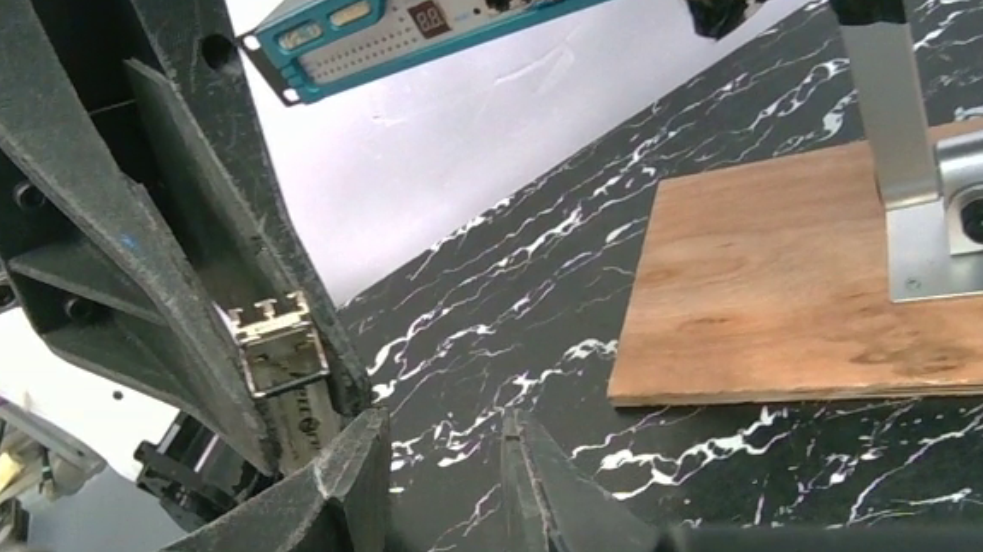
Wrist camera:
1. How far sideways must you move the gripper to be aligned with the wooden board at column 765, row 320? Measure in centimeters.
right 19.2 cm
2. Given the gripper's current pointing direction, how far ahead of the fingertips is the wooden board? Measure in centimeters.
22.7 cm
